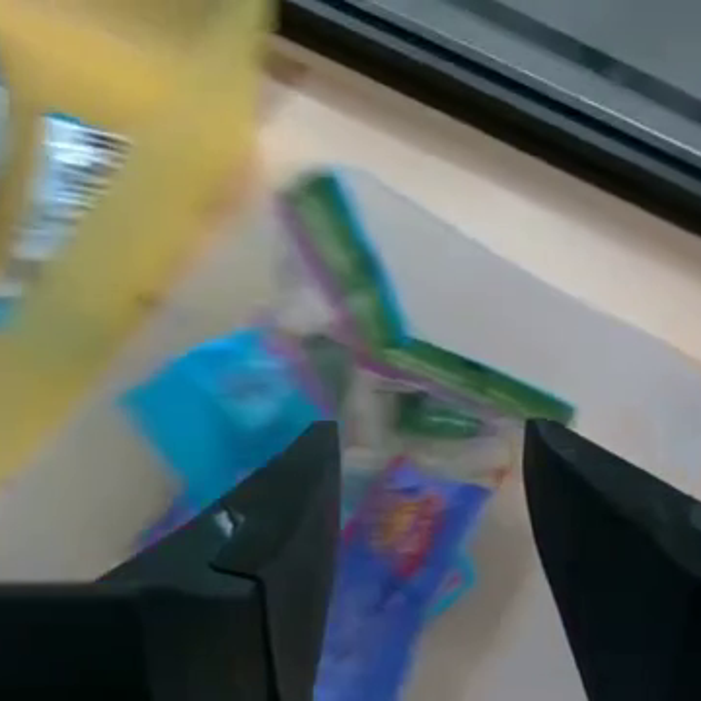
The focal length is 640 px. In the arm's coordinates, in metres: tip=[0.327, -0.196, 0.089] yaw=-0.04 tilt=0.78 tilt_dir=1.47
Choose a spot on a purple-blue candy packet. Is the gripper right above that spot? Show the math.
Purple-blue candy packet: at (411, 524)
Where the gripper would land: (412, 513)
Gap right in the image ≈ 0.000 m
Gap up in the image ≈ -0.003 m
Image right, in the arm's axes = (cos(yaw), sin(yaw)) = (cos(-0.04), sin(-0.04)) = (0.999, -0.040)
Image up, in the arm's axes = (-sin(yaw), cos(yaw)) = (0.040, 0.999)
Move = gap right * image right + gap up * image up = 0.000 * (0.999, -0.040) + (-0.003) * (0.040, 0.999) = (0.000, -0.003) m
Target = tip + move = (0.327, -0.196) + (0.000, -0.003) = (0.327, -0.199) m
Length of the move = sqrt(0.000^2 + (-0.003)^2) = 0.003 m
Lined up (within 0.02 m)? 0.003 < 0.02, so yes
